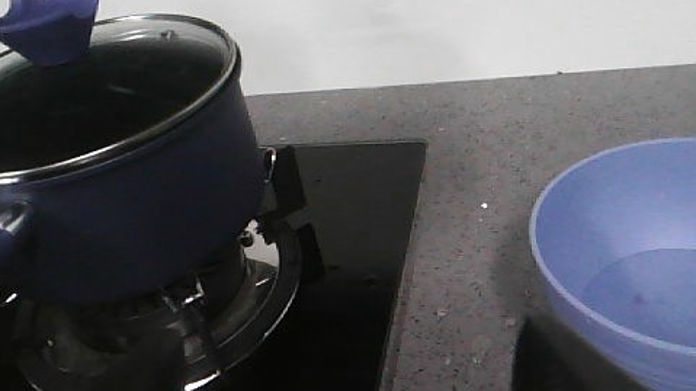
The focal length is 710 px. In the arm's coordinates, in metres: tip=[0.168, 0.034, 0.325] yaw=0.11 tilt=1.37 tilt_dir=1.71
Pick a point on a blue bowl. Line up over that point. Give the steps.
Blue bowl: pixel (680, 265)
Going straight down, the gripper lands: below the picture
Gap right in the picture ~ 0.148 m
Gap up in the picture ~ 0.217 m
Picture right, in the arm's axes = (cos(yaw), sin(yaw)) = (cos(0.11), sin(0.11)) = (0.994, 0.110)
Picture up, in the arm's axes = (-sin(yaw), cos(yaw)) = (-0.110, 0.994)
Move = gap right * picture right + gap up * picture up = 0.148 * (0.994, 0.110) + 0.217 * (-0.110, 0.994) = (0.123, 0.232) m
Goal = tip + move = (0.168, 0.034) + (0.123, 0.232) = (0.291, 0.266) m
Distance to move = sqrt(0.123**2 + 0.232**2) = 0.263 m
Lined up already (within 0.02 m)? 0.263 >= 0.02, so no
